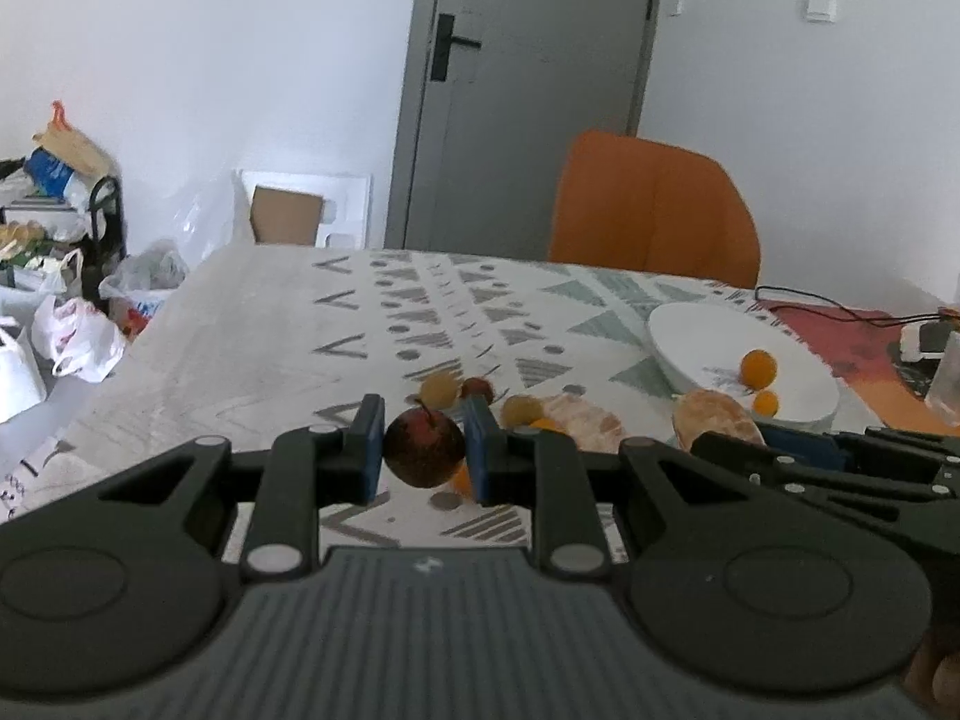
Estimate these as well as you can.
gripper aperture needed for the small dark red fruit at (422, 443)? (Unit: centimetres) 2.0 centimetres
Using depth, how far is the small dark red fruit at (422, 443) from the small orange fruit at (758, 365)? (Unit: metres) 0.430 metres
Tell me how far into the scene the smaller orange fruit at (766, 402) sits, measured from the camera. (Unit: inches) 14.6 inches
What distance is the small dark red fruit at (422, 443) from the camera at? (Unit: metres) 0.125 metres
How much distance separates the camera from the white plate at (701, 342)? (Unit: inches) 18.7 inches
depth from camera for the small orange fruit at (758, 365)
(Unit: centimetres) 41.6 centimetres
